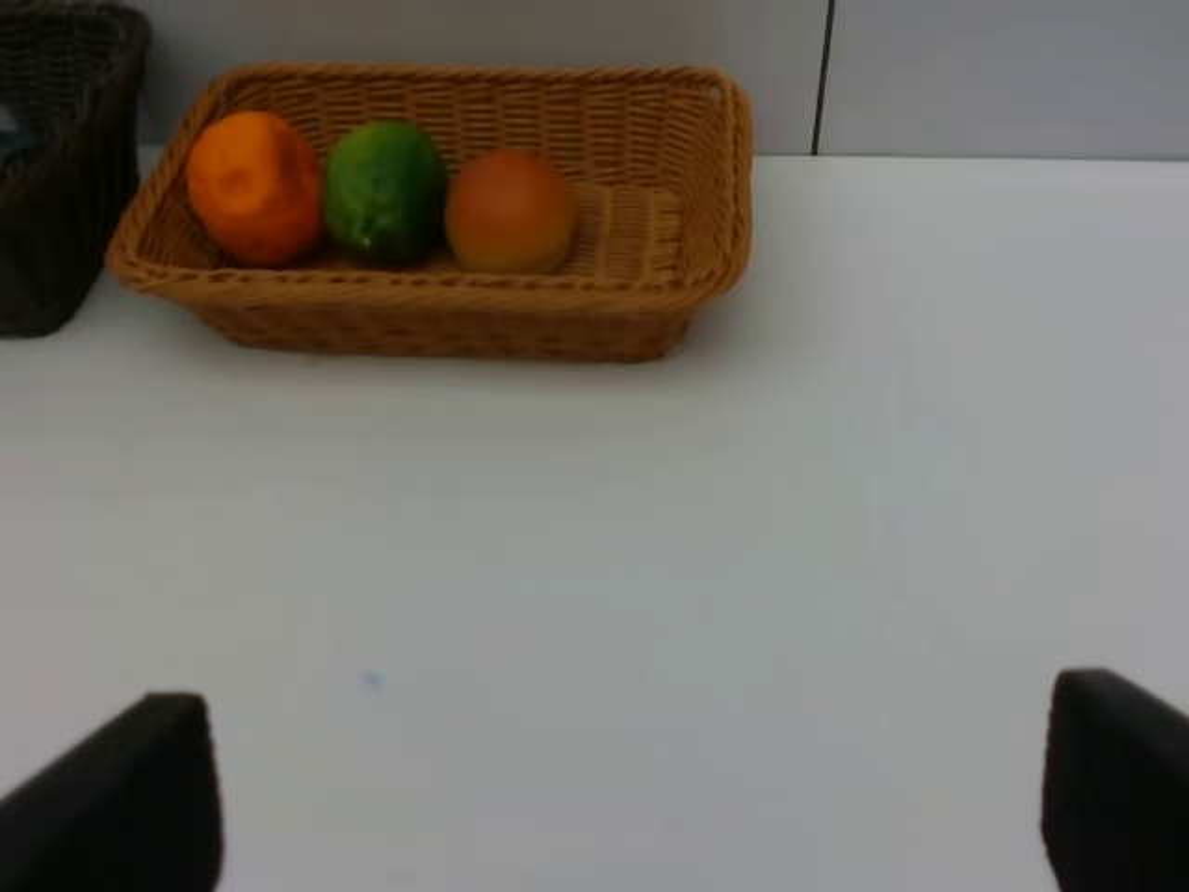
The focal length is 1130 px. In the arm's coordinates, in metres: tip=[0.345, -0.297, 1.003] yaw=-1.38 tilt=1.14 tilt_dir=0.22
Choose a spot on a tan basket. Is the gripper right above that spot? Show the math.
Tan basket: pixel (467, 326)
Going straight down, the gripper lands: below the picture
Offset right in the picture ≈ -0.063 m
Offset up in the picture ≈ 0.337 m
Picture right, in the arm's axes = (cos(yaw), sin(yaw)) = (cos(-1.38), sin(-1.38)) = (0.190, -0.982)
Picture up, in the arm's axes = (-sin(yaw), cos(yaw)) = (0.982, 0.190)
Move = offset right × picture right + offset up × picture up = -0.063 × (0.190, -0.982) + 0.337 × (0.982, 0.190) = (0.319, 0.126) m
Goal = tip + move = (0.345, -0.297) + (0.319, 0.126) = (0.664, -0.171) m
Distance to move = √(0.319² + 0.126²) = 0.343 m
Lined up (within 0.02 m)? 0.343 ≥ 0.02, so no
